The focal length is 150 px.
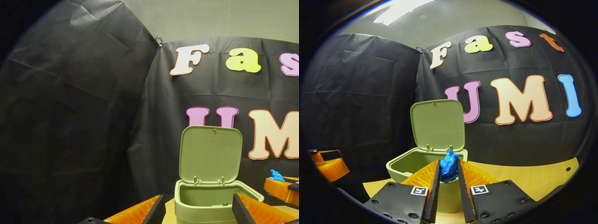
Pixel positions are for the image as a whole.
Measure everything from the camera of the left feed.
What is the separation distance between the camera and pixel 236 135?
35.8 cm

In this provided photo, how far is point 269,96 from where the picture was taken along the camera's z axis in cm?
57.2

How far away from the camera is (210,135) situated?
0.369m

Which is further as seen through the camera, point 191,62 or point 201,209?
point 191,62

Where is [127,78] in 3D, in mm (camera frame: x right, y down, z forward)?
(-141, -218, 827)

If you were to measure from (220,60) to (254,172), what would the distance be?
2.643 ft

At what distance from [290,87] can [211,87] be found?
48.2 cm

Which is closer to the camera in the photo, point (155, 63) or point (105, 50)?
point (105, 50)

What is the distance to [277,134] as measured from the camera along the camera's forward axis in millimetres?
490

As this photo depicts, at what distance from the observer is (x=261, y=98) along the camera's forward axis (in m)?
0.598

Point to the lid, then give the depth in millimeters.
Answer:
(210,154), 367 millimeters

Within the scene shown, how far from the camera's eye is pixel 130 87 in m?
0.862

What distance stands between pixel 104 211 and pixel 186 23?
2.380 m

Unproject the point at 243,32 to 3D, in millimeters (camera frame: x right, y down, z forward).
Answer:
(1051, -1263, 1326)

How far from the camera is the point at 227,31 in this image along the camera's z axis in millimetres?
1357

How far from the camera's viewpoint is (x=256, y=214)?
0.195 feet

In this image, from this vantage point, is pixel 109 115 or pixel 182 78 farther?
pixel 182 78

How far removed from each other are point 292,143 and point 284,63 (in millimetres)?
591
